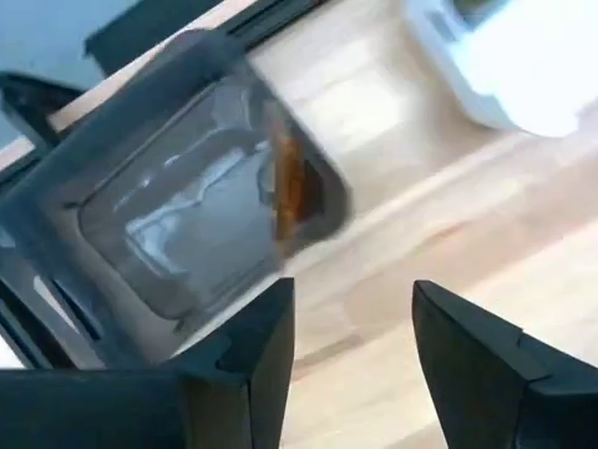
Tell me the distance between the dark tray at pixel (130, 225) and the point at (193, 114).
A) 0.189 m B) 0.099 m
B
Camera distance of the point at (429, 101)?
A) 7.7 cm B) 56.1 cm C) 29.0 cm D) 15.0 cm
C
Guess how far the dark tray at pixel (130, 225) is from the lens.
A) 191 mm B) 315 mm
B
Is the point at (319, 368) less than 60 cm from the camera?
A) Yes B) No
A
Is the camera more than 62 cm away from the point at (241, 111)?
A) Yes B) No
B
